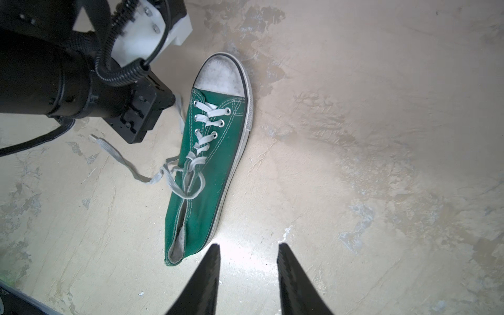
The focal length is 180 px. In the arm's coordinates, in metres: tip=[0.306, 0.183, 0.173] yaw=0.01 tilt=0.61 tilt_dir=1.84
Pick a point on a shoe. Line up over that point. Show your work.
Shoe: pixel (221, 106)
Where the gripper would land: (267, 207)
Gap right in the image ≈ -0.054 m
Gap up in the image ≈ 0.125 m
Image right, in the arm's axes = (cos(yaw), sin(yaw)) = (cos(0.01), sin(0.01)) = (1.000, 0.010)
Image up, in the arm's axes = (-sin(yaw), cos(yaw)) = (-0.010, 1.000)
Move = gap right × image right + gap up × image up = -0.054 × (1.000, 0.010) + 0.125 × (-0.010, 1.000) = (-0.055, 0.124) m
Target = tip + move = (0.306, 0.183) + (-0.055, 0.124) = (0.251, 0.307) m
Length of the move = √((-0.055)² + 0.124²) = 0.136 m
Lined up before moving (within 0.02 m)? 0.136 ≥ 0.02, so no
